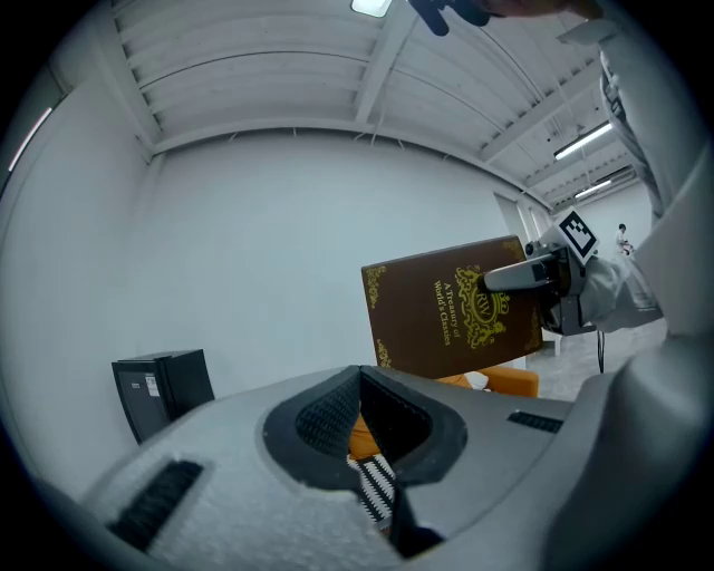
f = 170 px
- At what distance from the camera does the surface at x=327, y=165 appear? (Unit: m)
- 1.008 meters, roughly.
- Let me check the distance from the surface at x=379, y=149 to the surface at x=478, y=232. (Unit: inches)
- Somewhere around 44.5 inches.
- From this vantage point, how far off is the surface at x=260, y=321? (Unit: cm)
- 75.0 centimeters from the camera.
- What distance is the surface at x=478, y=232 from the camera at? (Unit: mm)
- The camera is 1322 millimeters from the surface at x=478, y=232.
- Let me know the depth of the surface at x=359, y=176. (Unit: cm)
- Maybe 106.1 centimeters.
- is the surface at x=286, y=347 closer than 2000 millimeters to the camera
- yes
